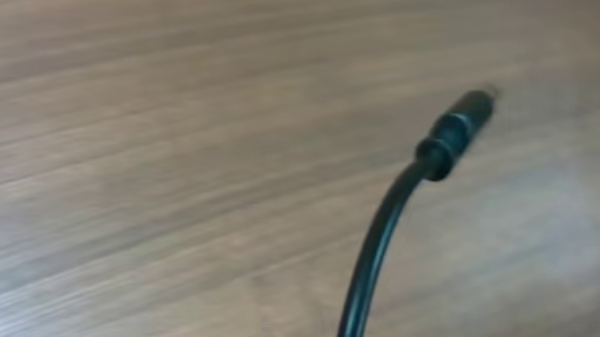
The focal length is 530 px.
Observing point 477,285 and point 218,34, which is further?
point 218,34

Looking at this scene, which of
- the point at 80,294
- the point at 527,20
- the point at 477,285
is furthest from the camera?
the point at 527,20

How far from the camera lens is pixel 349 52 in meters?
0.436

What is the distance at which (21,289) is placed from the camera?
319mm

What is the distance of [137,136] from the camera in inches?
14.64

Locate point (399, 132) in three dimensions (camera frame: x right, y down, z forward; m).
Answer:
(0.079, -0.029, 0.412)

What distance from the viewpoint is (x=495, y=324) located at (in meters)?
0.359

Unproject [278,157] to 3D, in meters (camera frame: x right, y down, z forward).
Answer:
(-0.015, -0.007, 0.385)

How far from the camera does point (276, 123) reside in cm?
39.6

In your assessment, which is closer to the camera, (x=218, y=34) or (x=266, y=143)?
(x=266, y=143)

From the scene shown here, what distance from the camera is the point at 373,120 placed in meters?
0.412

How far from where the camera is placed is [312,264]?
355 mm

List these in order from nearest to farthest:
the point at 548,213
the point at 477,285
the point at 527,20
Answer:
1. the point at 477,285
2. the point at 548,213
3. the point at 527,20

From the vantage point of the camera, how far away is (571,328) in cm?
36.8

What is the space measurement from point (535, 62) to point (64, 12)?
1.302ft

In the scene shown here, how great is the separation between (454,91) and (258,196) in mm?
194

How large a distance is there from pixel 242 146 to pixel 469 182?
0.582 ft

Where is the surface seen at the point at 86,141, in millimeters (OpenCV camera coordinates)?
(-142, -18, 364)

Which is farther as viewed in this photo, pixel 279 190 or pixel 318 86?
pixel 318 86

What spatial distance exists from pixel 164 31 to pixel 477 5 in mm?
284

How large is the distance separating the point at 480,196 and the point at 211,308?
0.717 ft

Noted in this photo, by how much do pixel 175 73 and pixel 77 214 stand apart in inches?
4.89

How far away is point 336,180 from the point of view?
38.5 centimetres
